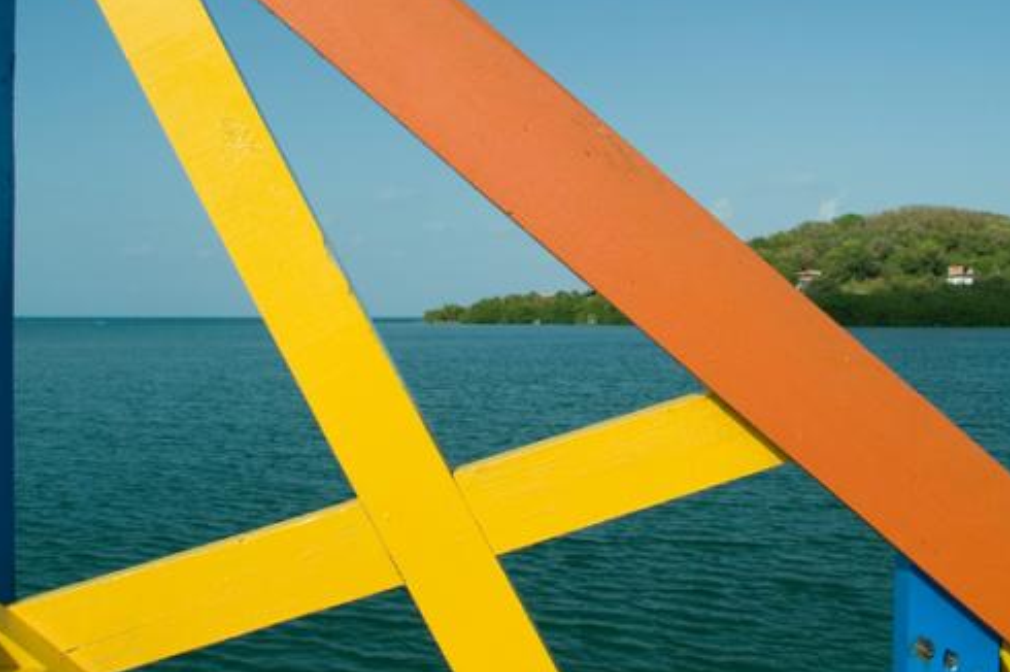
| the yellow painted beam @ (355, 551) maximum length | 21.6 in |
